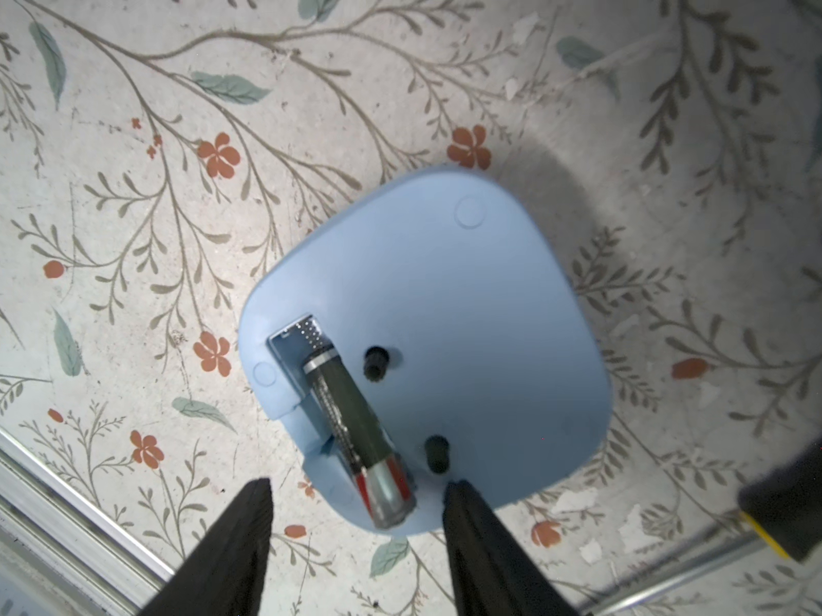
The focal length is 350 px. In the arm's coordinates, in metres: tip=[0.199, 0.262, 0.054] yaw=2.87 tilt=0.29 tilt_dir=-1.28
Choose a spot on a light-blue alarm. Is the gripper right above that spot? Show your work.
Light-blue alarm: pixel (444, 299)
Going straight down, the gripper lands at: (363, 498)
Offset right in the picture: about 0.019 m
Offset up in the picture: about 0.052 m
Picture right, in the arm's axes = (cos(yaw), sin(yaw)) = (cos(2.87), sin(2.87)) = (-0.963, 0.268)
Picture up, in the arm's axes = (-sin(yaw), cos(yaw)) = (-0.268, -0.963)
Move = offset right * picture right + offset up * picture up = 0.019 * (-0.963, 0.268) + 0.052 * (-0.268, -0.963) = (-0.032, -0.045) m
Goal = tip + move = (0.199, 0.262) + (-0.032, -0.045) = (0.167, 0.217) m
Distance to move = sqrt((-0.032)^2 + (-0.045)^2) = 0.055 m
Lined up (within 0.02 m)? 0.055 >= 0.02, so no
